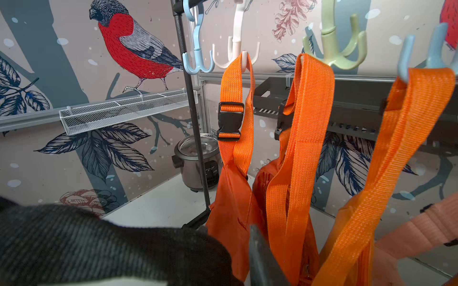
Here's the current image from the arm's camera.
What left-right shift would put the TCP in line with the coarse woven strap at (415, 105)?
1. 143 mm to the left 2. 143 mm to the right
2.
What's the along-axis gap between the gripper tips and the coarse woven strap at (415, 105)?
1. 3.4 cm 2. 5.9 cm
2.
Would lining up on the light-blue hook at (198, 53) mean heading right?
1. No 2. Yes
1.
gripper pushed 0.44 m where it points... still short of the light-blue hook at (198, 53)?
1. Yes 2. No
2.
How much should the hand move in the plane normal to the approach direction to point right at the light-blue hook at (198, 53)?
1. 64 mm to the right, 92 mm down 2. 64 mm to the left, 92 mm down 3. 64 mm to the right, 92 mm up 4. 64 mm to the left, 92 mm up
4.
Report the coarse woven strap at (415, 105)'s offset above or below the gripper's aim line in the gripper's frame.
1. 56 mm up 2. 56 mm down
1.
